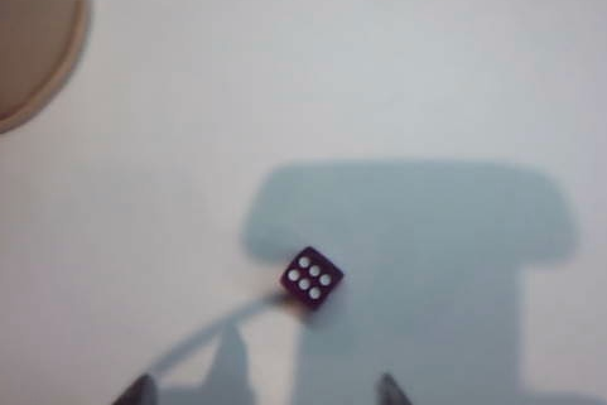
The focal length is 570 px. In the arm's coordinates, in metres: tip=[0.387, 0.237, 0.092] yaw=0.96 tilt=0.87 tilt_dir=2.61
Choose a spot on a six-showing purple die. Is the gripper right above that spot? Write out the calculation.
Six-showing purple die: pixel (311, 278)
Spot straight below the gripper: (303, 362)
Gap right in the picture ≈ 0.003 m
Gap up in the picture ≈ 0.019 m
Picture right, in the arm's axes = (cos(yaw), sin(yaw)) = (cos(0.96), sin(0.96)) = (0.574, 0.819)
Picture up, in the arm's axes = (-sin(yaw), cos(yaw)) = (-0.819, 0.574)
Move = gap right · picture right + gap up · picture up = 0.003 · (0.574, 0.819) + 0.019 · (-0.819, 0.574) = (-0.014, 0.013) m
Goal = tip + move = (0.387, 0.237) + (-0.014, 0.013) = (0.373, 0.250) m
Length of the move = √((-0.014)² + 0.013²) = 0.019 m
Lined up (within 0.02 m)? 0.019 < 0.02, so yes
